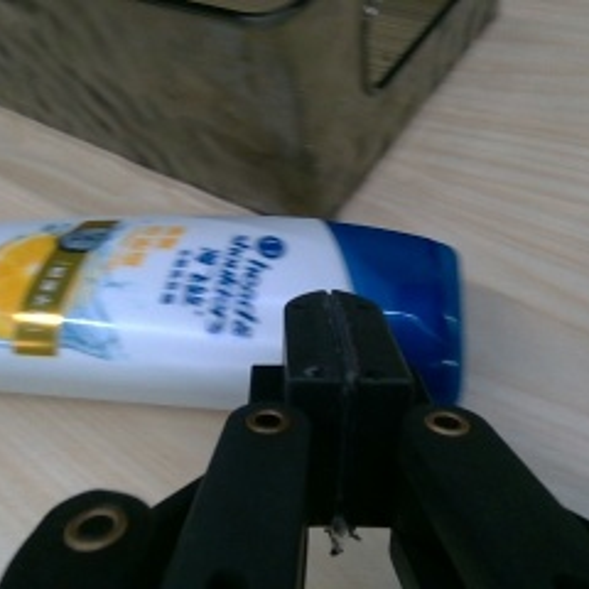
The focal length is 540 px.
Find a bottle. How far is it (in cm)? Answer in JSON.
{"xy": [116, 310], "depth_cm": 13.8}
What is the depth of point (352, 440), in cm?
7.4
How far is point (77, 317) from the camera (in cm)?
14.0
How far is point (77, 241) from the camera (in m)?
0.153
